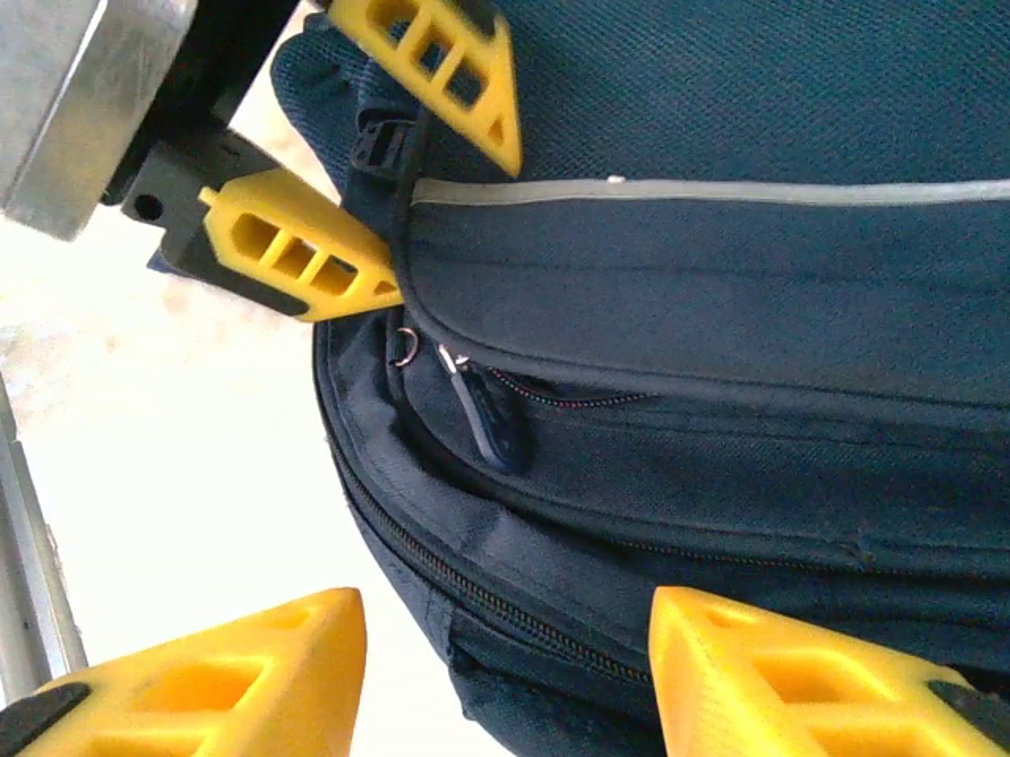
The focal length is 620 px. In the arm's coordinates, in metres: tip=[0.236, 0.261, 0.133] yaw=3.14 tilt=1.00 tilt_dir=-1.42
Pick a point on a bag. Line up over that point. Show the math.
Bag: pixel (728, 308)
Spot straight below the gripper: (560, 657)
Gap right in the picture ≈ 0.046 m
Gap up in the picture ≈ 0.068 m
Picture right, in the arm's axes = (cos(yaw), sin(yaw)) = (cos(3.14), sin(3.14)) = (-1.000, 0.002)
Picture up, in the arm's axes = (-sin(yaw), cos(yaw)) = (-0.002, -1.000)
Move = gap right × picture right + gap up × picture up = 0.046 × (-1.000, 0.002) + 0.068 × (-0.002, -1.000) = (-0.046, -0.068) m
Target = tip + move = (0.236, 0.261) + (-0.046, -0.068) = (0.190, 0.193) m
Length of the move = √((-0.046)² + (-0.068)²) = 0.082 m
Lined up before moving (within 0.02 m)? 0.082 ≥ 0.02, so no
